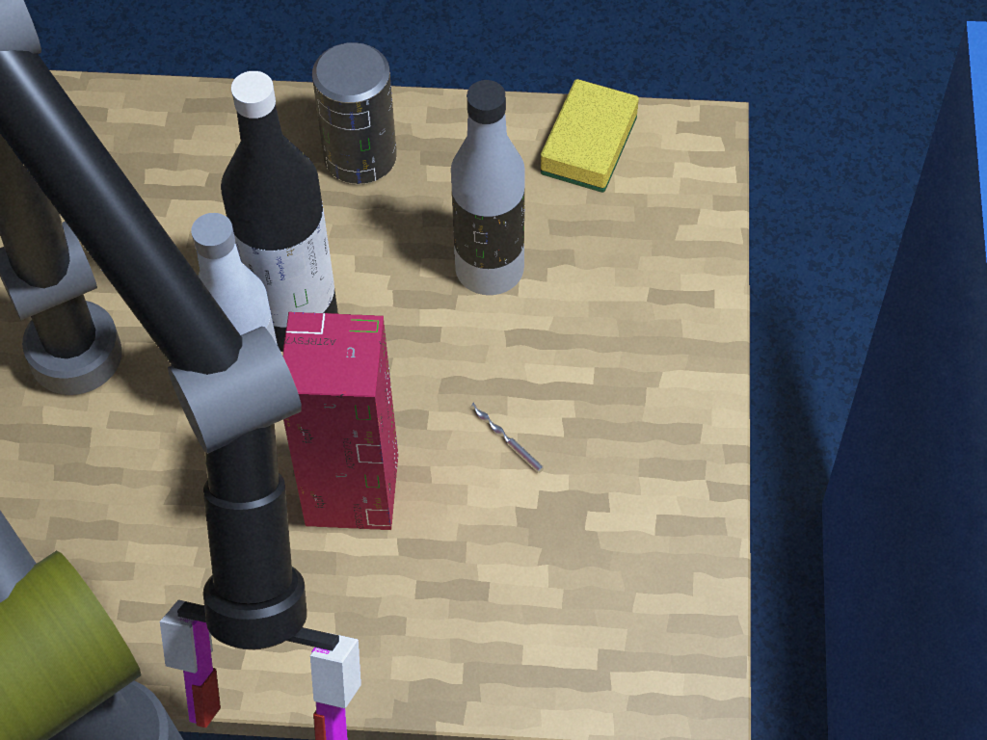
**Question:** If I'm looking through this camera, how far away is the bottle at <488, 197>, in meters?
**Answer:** 1.51

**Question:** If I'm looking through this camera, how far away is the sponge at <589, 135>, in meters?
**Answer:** 1.68

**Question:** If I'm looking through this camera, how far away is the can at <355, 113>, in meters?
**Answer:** 1.60

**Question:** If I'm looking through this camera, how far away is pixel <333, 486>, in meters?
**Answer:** 1.45

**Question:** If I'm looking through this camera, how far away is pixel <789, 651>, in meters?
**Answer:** 2.31

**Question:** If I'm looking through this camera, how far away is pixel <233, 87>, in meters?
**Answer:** 1.36

